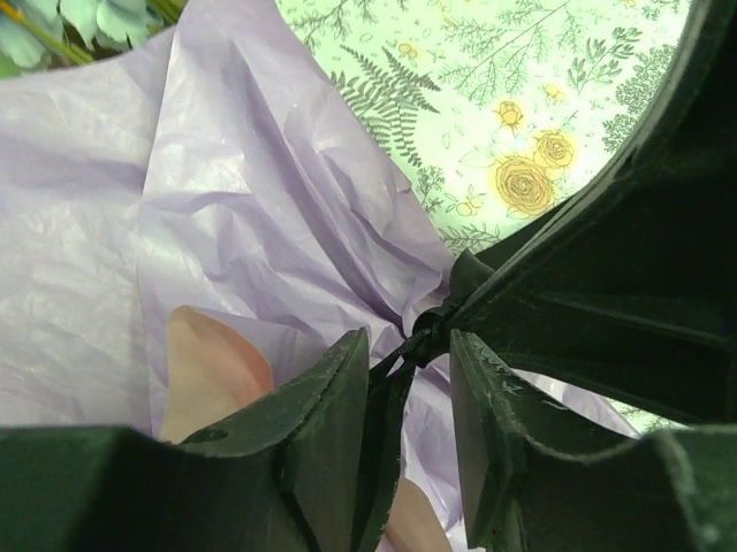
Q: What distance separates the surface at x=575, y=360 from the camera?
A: 13.2 centimetres.
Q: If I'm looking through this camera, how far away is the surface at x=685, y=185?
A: 9.6 centimetres.
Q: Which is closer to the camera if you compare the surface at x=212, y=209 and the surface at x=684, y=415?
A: The surface at x=684, y=415.
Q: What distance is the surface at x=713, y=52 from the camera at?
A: 7.9 centimetres.
